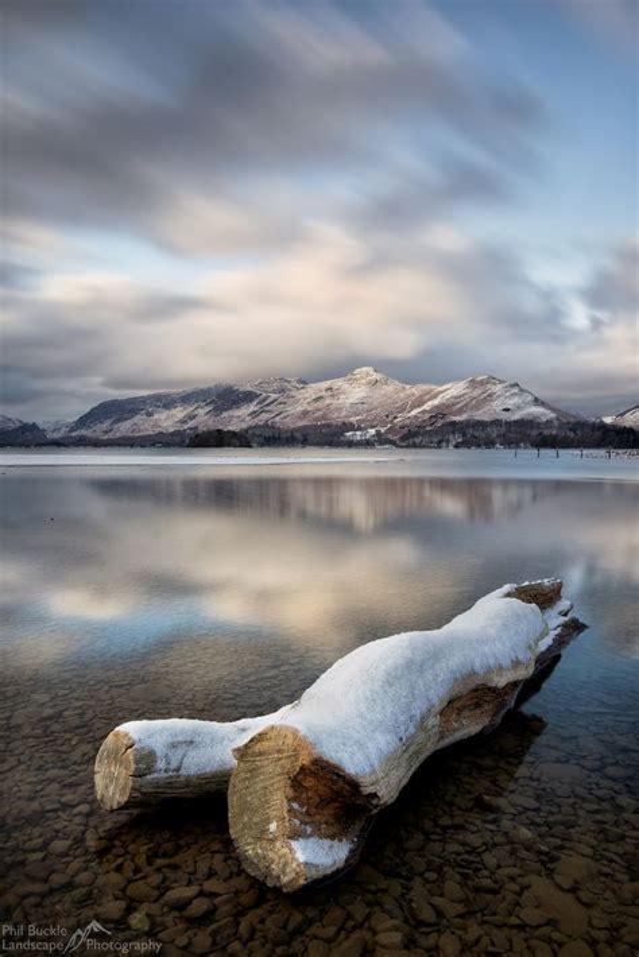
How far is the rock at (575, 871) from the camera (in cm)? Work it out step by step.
Edges: (554, 870), (596, 870)
True span ≈ 38.4 cm
Span in the image = 596 − 554 = 42 px
Focal length ≈ 630 px
Depth = focal length × true span / span in the image = 630 × 38.4 / 42 = 576.0 cm
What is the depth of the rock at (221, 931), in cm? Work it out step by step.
Edges: (223, 919), (223, 948)
True span ≈ 23.6 cm
Span in the image = 948 − 919 = 29 px
Depth = focal length × true span / span in the image = 630 × 23.6 / 29 = 512.7 cm
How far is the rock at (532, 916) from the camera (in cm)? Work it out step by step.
Edges: (519, 918), (548, 916)
True span ≈ 23.9 cm
Span in the image = √((548 − 519)² + (918 − 916)²) = 29 px
Depth = focal length × true span / span in the image = 630 × 23.9 / 29 = 519.2 cm
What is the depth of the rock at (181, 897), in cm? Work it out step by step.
Edges: (164, 904), (199, 887)
True span ≈ 32.9 cm
Span in the image = √((199 − 164)² + (904 − 887)²) = 39 px
Depth = focal length × true span / span in the image = 630 × 32.9 / 39 = 531.5 cm
